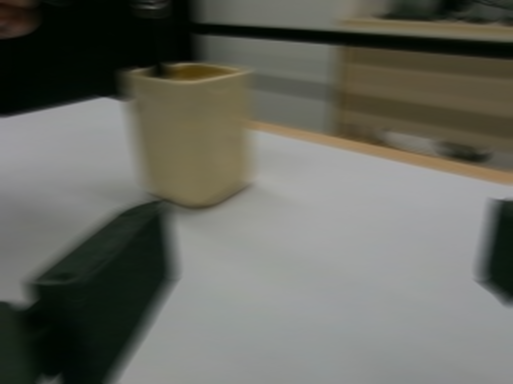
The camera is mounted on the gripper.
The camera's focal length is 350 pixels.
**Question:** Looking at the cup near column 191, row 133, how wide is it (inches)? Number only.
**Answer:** 3.8

